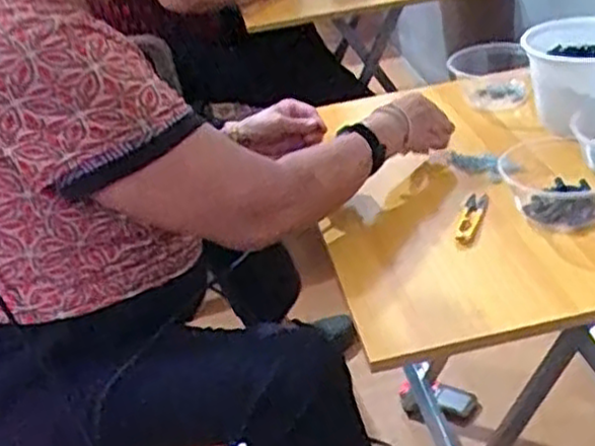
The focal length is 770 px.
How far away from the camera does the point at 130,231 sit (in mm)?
866

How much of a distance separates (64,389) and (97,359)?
5.9 cm

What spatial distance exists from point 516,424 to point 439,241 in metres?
0.36

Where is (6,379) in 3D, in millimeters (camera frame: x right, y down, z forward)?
(-331, 178, 889)

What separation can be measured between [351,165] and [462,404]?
0.61 meters

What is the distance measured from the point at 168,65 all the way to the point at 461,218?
3.753 ft

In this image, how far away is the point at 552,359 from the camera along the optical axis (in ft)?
3.31

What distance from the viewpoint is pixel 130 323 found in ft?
2.87

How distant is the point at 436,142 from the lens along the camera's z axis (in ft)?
3.36

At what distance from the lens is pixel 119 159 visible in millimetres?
782

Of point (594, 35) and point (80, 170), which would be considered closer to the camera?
point (80, 170)

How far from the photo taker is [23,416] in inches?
35.69

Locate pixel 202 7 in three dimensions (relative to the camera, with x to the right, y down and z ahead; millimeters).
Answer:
(-213, -484, 1734)

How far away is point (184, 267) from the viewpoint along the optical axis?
92.3 cm

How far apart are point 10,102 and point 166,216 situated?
0.651 ft

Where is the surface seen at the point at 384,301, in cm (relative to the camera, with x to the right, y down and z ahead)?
(8.9, 8.0, 77.8)

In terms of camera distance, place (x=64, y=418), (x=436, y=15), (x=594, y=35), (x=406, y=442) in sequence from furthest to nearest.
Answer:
(x=436, y=15)
(x=406, y=442)
(x=594, y=35)
(x=64, y=418)

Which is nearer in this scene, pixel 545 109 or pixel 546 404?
pixel 545 109

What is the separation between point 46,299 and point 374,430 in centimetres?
63.0

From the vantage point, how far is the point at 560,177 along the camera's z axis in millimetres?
887

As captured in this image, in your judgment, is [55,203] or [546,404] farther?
[546,404]

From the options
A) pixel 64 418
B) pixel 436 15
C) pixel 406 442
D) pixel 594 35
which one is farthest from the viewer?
pixel 436 15

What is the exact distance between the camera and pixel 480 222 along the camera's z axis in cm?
87.0
